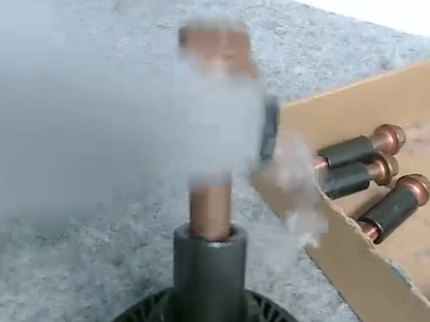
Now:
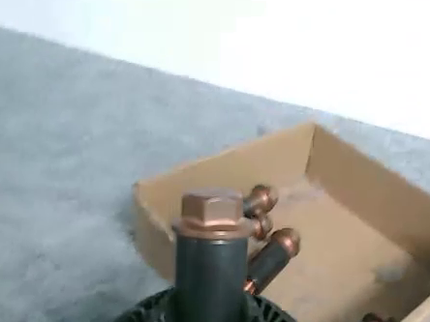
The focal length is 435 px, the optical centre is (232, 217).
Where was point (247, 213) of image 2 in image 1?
[368, 155]
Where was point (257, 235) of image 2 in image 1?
[379, 179]
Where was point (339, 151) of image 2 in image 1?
out of view
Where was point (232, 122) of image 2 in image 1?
[351, 54]
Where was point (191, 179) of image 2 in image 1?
[314, 113]
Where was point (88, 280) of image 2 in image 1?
hidden
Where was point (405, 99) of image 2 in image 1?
out of view
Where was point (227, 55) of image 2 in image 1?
out of view
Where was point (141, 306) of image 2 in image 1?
on the gripper
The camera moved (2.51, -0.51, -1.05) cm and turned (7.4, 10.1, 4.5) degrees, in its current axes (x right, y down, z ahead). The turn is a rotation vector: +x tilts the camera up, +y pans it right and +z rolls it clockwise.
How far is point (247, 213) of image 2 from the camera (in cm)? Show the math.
Same point in image 1: (368, 155)
Lens distortion: small
With the camera's turn undone = (368, 155) rotated by (-7.4, -10.1, -4.5) degrees = (284, 206)
Disparity in x = 284 − 247 = 37 px
Pixels from centre = 284 − 232 = 52 px
Depth = (focal length × move right − pixels from centre × move ahead) ÷ disparity = (435 × 2.51 − 52 × (-1.05)) ÷ 37 = (1091.85 − (-54.6)) ÷ 37 = 1146.45 ÷ 37 = 31.0 cm
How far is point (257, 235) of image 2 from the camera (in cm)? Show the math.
Same point in image 1: (379, 179)
Lens distortion: small
With the camera's turn undone = (379, 179) rotated by (-7.4, -10.1, -4.5) degrees = (296, 228)
Disparity in x = 296 − 257 = 39 px
Pixels from centre = 296 − 232 = 64 px
Depth = (focal length × move right − pixels from centre × move ahead) ÷ disparity = (435 × 2.51 − 64 × (-1.05)) ÷ 39 = (1091.85 − (-67.2)) ÷ 39 = 1159.05 ÷ 39 = 29.7 cm
